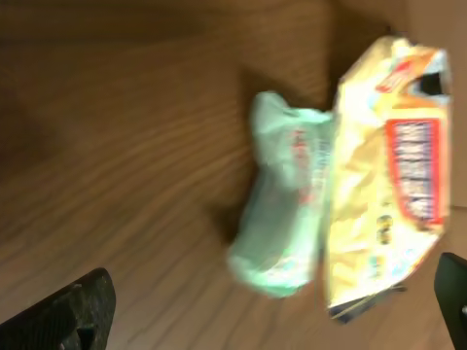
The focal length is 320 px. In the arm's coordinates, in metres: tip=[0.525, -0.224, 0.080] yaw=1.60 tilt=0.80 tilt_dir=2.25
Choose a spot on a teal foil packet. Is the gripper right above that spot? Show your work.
Teal foil packet: at (274, 249)
Going straight down, the gripper lands at: (159, 244)
Error right in the picture ~ 0.048 m
Error up in the picture ~ -0.003 m
Picture right, in the arm's axes = (cos(yaw), sin(yaw)) = (cos(1.60), sin(1.60)) = (-0.029, 1.000)
Picture up, in the arm's axes = (-sin(yaw), cos(yaw)) = (-1.000, -0.029)
Move = error right * picture right + error up * picture up = 0.048 * (-0.029, 1.000) + (-0.003) * (-1.000, -0.029) = (0.002, 0.048) m
Target = tip + move = (0.525, -0.224) + (0.002, 0.048) = (0.527, -0.176) m
Distance to move = sqrt(0.002**2 + 0.048**2) = 0.048 m
Lined up (within 0.02 m)? 0.048 >= 0.02, so no
